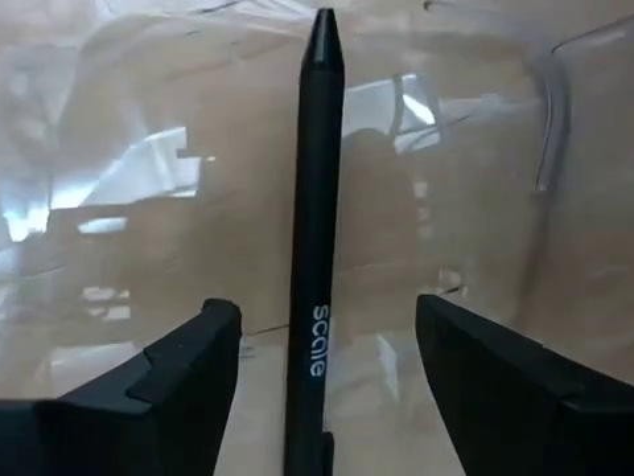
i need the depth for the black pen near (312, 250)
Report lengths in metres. about 0.096 m
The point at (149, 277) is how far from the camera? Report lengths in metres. about 0.105 m
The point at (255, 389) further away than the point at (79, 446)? yes
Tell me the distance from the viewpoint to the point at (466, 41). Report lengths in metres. about 0.093 m
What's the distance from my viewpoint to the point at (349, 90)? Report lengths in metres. about 0.096 m
